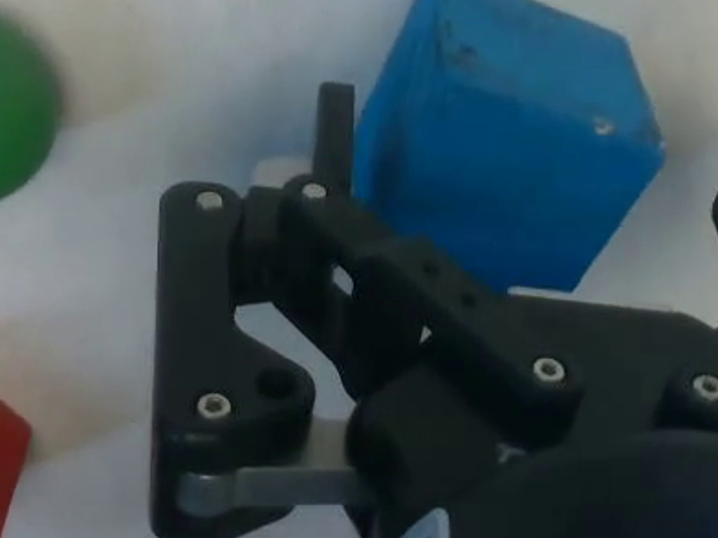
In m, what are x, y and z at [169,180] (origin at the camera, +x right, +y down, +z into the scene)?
(-0.048, -0.023, 0.286)

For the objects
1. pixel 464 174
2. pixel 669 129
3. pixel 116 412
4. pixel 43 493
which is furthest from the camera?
pixel 43 493

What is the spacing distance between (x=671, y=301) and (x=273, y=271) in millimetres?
165

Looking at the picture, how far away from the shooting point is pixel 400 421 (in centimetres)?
14.0

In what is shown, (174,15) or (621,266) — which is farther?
(621,266)

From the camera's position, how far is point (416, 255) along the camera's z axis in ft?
0.527

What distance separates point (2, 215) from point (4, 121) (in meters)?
0.065

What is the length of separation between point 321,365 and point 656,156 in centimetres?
15.3

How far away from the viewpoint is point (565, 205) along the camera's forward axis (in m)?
0.227

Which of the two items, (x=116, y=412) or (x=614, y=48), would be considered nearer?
(x=614, y=48)

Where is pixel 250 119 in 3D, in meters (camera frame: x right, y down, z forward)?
(-0.027, -0.037, 0.275)

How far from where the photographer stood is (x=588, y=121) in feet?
0.714

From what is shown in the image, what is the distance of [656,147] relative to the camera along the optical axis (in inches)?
8.70

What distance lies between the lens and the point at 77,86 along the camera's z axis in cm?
26.9

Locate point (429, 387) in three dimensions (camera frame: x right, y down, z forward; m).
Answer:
(0.009, 0.016, 0.146)

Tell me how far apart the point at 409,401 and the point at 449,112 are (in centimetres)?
8.4

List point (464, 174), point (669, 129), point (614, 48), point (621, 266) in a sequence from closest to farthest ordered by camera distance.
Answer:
point (464, 174)
point (614, 48)
point (669, 129)
point (621, 266)

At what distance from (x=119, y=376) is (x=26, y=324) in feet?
0.101

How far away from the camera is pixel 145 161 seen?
283 mm

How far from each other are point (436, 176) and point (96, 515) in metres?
0.211

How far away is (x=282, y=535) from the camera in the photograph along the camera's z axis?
0.384 m

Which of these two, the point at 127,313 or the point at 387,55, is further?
the point at 127,313

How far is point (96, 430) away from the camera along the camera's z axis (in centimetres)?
34.8
